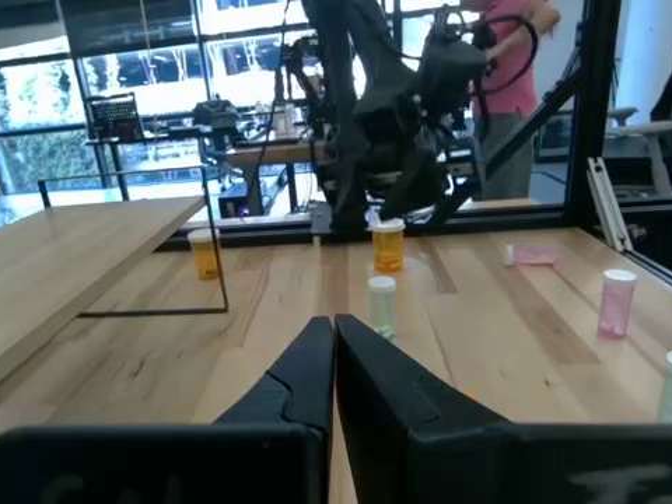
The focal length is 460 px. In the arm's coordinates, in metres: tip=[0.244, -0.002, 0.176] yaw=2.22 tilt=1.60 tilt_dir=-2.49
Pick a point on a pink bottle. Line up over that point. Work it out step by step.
Pink bottle: pixel (618, 287)
Spot straight below the gripper: below the picture
Gap right in the picture: about 0.279 m
Gap up in the picture: about 0.284 m
Picture right, in the arm's axes = (cos(yaw), sin(yaw)) = (cos(2.22), sin(2.22)) = (-0.605, 0.797)
Picture up, in the arm's axes = (-sin(yaw), cos(yaw)) = (-0.797, -0.605)
Move = gap right * picture right + gap up * picture up = 0.279 * (-0.605, 0.797) + 0.284 * (-0.797, -0.605) = (-0.395, 0.051) m
Target = tip + move = (0.244, -0.002) + (-0.395, 0.051) = (-0.151, 0.049) m
Length of the move = sqrt((-0.395)^2 + 0.051^2) = 0.398 m
Lined up before the move (within 0.02 m)? 0.398 >= 0.02, so no
